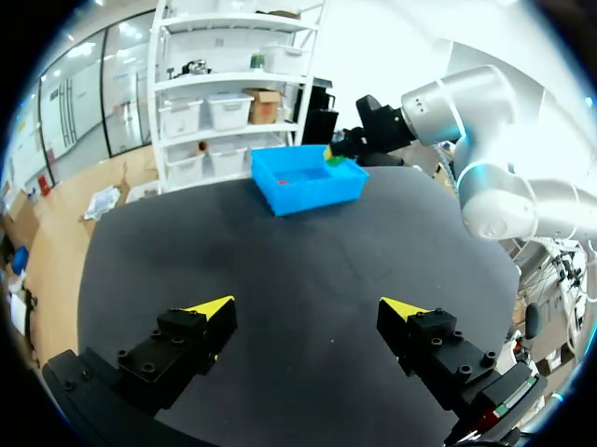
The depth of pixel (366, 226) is 40.5 cm.
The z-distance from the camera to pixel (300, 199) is 37.9 cm.
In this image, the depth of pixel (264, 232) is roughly 34.2 cm.
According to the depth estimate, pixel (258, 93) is 110.8 cm from the camera.
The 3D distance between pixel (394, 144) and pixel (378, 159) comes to 133.9 cm.
